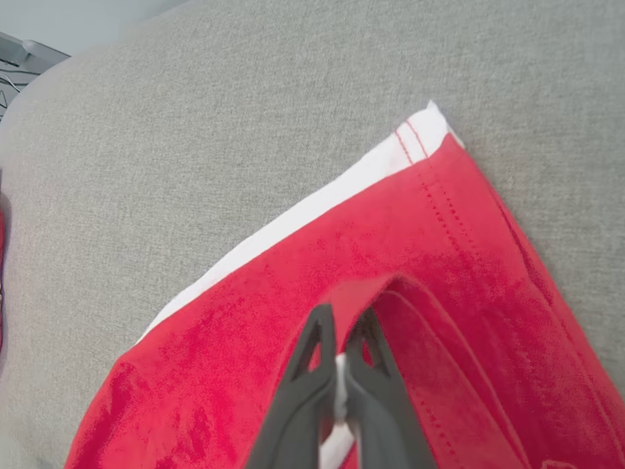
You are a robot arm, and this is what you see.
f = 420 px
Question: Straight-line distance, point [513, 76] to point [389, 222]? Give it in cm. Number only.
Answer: 7.3

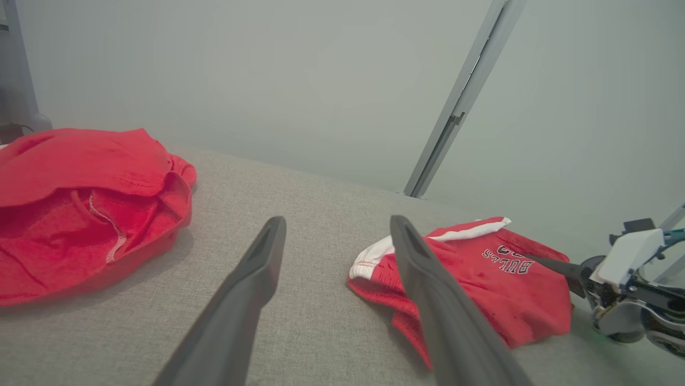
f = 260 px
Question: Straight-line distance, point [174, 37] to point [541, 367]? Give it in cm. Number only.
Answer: 75.2

